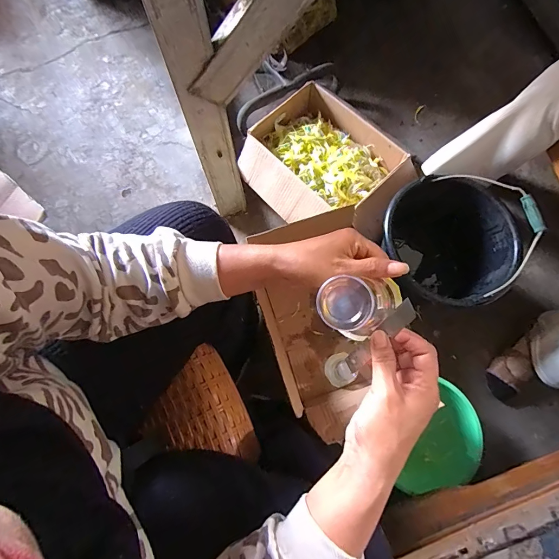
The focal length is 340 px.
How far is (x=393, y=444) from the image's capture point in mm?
291

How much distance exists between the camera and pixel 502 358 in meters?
0.80

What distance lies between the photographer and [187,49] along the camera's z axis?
1.567ft

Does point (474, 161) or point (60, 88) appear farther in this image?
point (60, 88)

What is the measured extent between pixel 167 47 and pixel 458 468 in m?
0.92

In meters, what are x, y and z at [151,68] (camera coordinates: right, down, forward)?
(-0.400, -0.660, 1.044)

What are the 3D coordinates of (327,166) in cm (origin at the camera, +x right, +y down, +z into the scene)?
(12.2, -29.1, 87.0)

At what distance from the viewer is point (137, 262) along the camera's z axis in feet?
1.15

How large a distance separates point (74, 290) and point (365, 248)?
271 mm

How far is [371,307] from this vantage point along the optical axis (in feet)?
0.78

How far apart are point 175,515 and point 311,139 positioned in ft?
2.70

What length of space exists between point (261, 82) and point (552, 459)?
1124 mm

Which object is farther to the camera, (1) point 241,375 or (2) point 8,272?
(1) point 241,375

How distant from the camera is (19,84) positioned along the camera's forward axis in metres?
1.03

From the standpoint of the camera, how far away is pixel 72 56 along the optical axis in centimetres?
105.6

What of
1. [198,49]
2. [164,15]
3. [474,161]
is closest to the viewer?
[164,15]

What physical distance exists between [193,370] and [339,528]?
0.30m

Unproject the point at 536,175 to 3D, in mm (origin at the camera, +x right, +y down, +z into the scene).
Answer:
(710, -290, 948)

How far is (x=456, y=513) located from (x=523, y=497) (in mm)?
96

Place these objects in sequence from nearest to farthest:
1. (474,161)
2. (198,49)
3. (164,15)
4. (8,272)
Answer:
(8,272)
(164,15)
(198,49)
(474,161)

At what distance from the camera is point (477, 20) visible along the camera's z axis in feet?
3.97

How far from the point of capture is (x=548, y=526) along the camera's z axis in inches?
19.36

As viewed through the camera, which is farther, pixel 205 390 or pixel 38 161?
pixel 38 161
